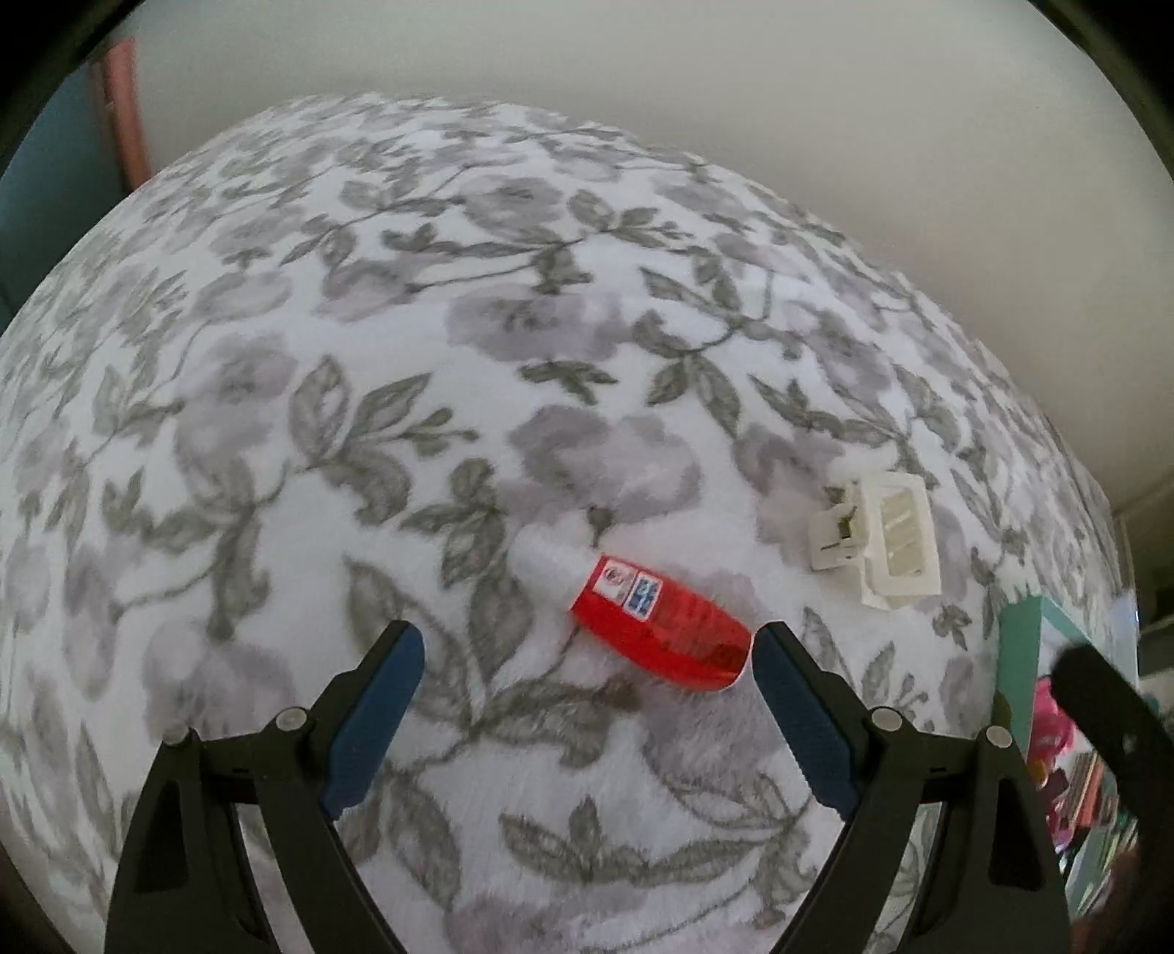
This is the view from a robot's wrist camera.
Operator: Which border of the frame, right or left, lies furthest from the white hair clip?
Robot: left
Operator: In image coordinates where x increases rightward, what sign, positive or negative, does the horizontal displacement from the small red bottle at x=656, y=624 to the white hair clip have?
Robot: positive
